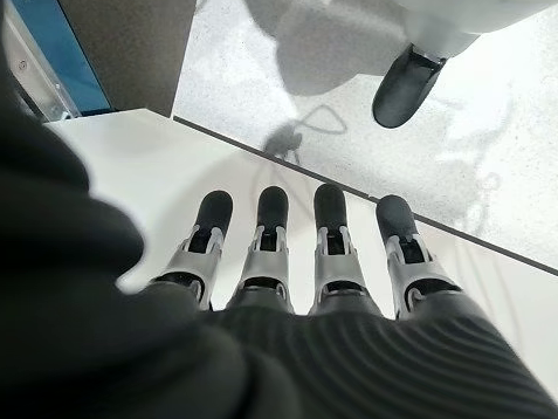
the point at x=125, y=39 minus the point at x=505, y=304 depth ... 22.1 cm
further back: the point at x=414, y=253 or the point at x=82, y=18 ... the point at x=82, y=18
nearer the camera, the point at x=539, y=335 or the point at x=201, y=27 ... the point at x=539, y=335
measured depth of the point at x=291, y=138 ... 56.9 cm
